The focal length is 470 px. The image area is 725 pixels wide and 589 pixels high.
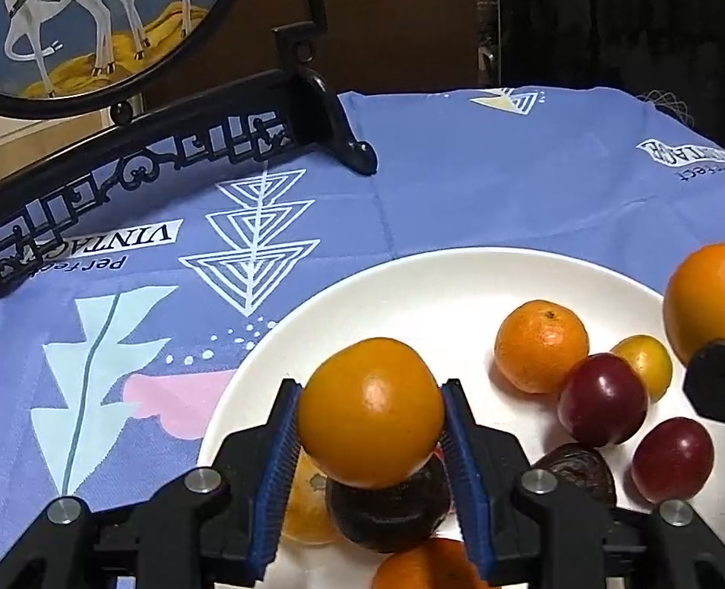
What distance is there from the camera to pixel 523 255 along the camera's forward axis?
254 millimetres

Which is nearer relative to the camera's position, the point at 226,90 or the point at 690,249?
the point at 690,249

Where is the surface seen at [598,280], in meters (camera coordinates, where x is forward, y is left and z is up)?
(0.239, -0.132, 0.007)

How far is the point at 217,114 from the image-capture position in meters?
0.38

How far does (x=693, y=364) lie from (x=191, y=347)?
0.26m

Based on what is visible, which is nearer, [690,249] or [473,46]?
[690,249]

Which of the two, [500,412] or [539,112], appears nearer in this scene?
[500,412]

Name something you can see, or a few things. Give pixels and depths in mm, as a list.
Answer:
- white plate [412, 286]: 255 mm

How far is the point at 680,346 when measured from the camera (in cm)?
9.2

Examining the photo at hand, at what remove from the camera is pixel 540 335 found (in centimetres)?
19.9

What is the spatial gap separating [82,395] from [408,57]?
1032 millimetres

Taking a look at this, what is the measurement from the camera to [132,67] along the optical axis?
30.6 cm

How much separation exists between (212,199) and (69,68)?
0.18 m

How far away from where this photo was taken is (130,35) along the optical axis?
11.45 inches

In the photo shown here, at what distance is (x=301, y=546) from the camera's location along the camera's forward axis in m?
0.17

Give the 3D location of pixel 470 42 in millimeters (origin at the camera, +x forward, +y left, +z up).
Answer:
(995, -260, 610)

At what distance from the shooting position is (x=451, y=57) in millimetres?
1016

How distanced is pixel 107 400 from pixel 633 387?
0.27 meters
